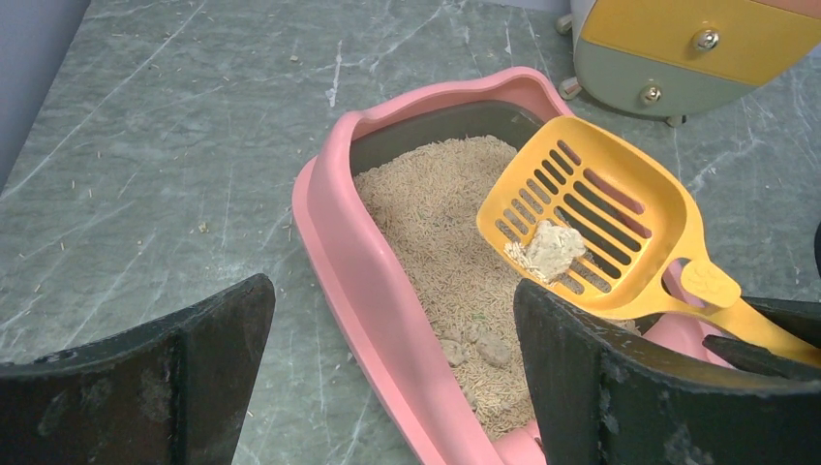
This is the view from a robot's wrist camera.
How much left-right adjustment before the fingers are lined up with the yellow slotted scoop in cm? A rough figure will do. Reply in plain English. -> My estimate is 11 centimeters to the right.
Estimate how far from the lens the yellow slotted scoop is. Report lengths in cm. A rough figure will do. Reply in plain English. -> Depth: 27 centimeters.
